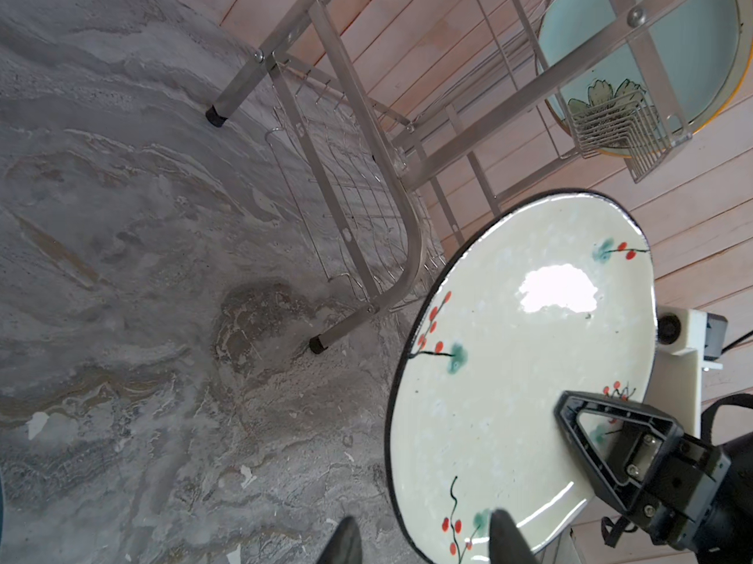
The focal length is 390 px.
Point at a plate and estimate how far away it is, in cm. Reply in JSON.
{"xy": [535, 320], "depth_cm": 21.4}
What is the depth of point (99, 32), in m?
0.310
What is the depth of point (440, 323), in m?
0.174
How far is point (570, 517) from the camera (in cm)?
25.8
